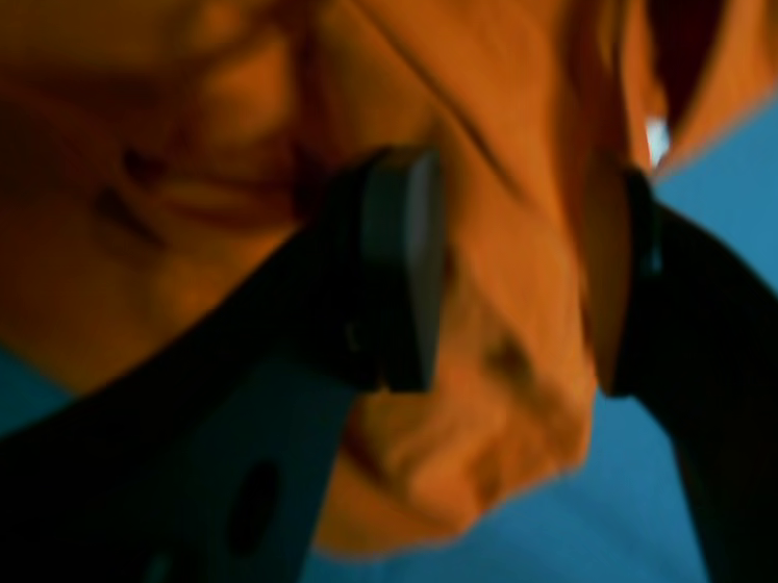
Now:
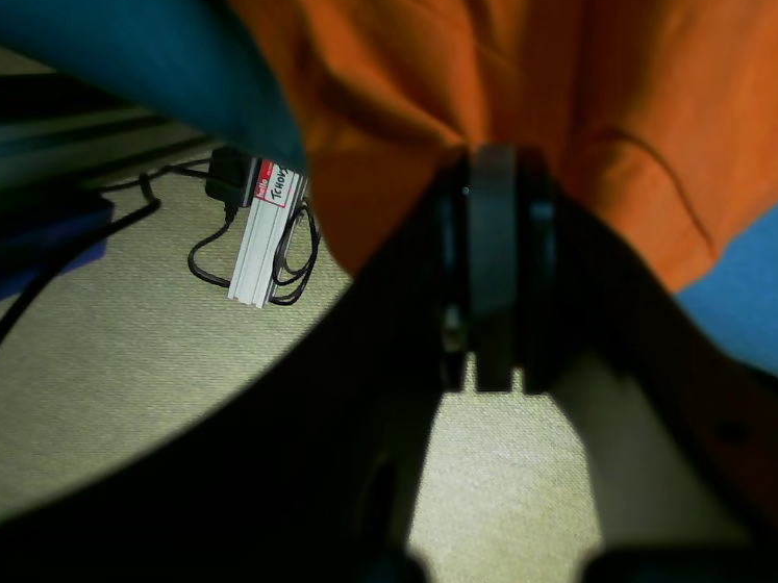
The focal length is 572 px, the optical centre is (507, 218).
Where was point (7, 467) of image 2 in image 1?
out of view
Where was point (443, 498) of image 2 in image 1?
out of view
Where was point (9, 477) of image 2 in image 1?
out of view
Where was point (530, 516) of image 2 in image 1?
out of view
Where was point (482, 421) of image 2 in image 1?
out of view
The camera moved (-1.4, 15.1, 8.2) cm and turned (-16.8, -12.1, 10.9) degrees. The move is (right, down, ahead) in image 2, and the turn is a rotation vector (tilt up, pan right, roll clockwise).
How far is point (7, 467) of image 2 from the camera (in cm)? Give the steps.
Same point in image 1: out of view, so can't triangulate
Estimated depth ≈ 113.7 cm
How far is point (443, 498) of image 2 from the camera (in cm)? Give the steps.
Same point in image 1: out of view, so can't triangulate
Estimated depth ≈ 113.2 cm
